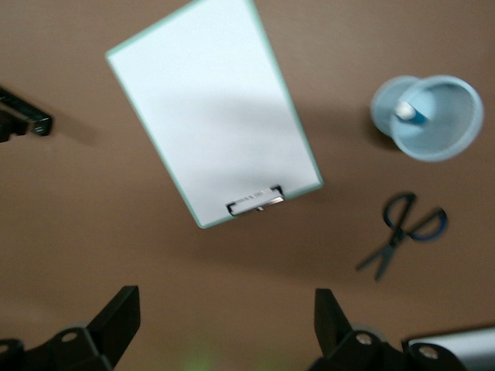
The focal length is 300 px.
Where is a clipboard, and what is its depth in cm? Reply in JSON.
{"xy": [199, 77], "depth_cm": 43.2}
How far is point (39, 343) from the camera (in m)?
0.68
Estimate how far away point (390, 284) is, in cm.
51.5
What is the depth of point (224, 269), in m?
0.55
